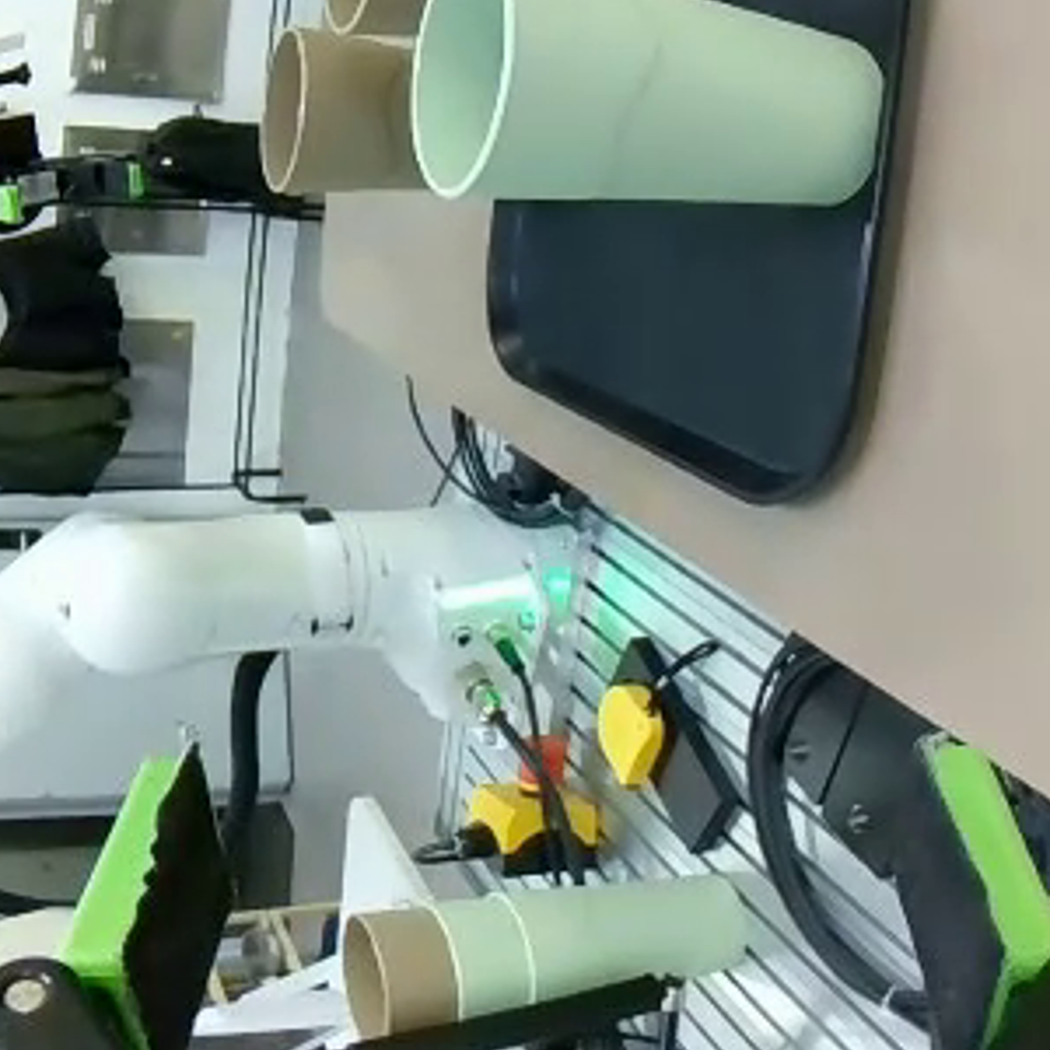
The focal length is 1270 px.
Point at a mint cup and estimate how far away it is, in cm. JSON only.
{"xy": [572, 78], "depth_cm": 38.2}
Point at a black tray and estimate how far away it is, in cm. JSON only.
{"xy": [705, 330], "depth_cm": 56.5}
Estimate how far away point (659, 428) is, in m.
0.594
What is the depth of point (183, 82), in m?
4.113
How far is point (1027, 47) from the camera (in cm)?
38.6
